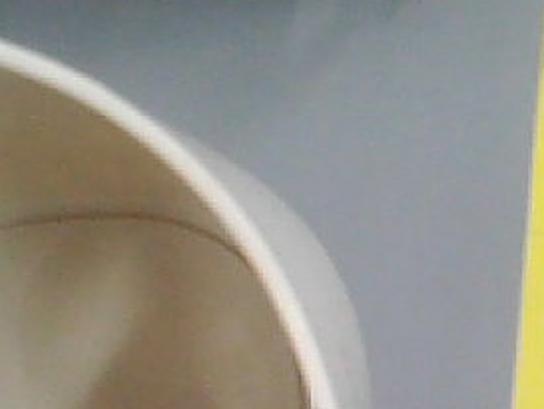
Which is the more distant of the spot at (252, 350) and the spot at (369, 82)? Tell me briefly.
The spot at (369, 82), I'd say.
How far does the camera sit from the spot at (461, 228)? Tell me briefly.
Around 1.36 metres.
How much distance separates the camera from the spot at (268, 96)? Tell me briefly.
Depth: 1.59 metres.
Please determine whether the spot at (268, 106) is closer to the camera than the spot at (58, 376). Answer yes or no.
no
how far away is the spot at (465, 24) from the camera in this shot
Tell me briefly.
Around 1.64 metres.
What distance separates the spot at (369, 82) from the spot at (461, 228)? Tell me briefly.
Straight line: 0.33 metres.
